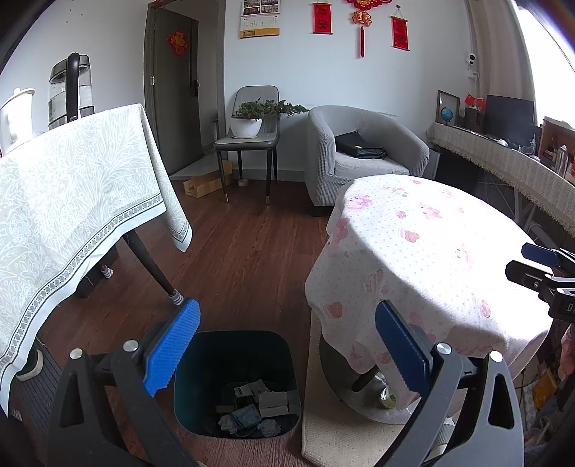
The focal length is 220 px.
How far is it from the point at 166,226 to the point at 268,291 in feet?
1.56

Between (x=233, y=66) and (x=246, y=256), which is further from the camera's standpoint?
(x=233, y=66)

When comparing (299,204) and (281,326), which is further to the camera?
(299,204)

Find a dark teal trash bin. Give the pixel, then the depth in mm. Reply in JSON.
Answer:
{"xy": [237, 380], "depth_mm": 540}

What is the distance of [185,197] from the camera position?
162.5cm

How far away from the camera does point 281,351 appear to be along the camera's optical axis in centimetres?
41.5

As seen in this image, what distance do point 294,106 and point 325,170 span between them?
631 millimetres

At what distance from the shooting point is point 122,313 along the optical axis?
71.3 centimetres

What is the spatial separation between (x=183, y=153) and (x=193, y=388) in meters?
2.56

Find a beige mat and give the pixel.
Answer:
(344,424)

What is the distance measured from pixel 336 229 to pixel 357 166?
932mm

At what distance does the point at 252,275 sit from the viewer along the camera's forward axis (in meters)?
0.94

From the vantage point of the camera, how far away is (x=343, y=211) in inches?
12.77

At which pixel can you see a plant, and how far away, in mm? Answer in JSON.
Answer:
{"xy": [251, 133], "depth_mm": 1369}

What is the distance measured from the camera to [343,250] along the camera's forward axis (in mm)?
283

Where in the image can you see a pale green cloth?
[72,200]

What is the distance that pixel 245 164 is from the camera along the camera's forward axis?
1.82 m

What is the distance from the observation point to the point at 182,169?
2.33 meters

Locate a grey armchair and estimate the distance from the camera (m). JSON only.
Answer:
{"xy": [363, 158], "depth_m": 1.239}

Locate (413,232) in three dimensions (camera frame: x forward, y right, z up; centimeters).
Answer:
(28.1, 18.3, 0.8)

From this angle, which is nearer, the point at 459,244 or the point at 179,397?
the point at 459,244

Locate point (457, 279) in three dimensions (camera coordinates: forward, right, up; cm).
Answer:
(20.0, 20.2, -4.9)
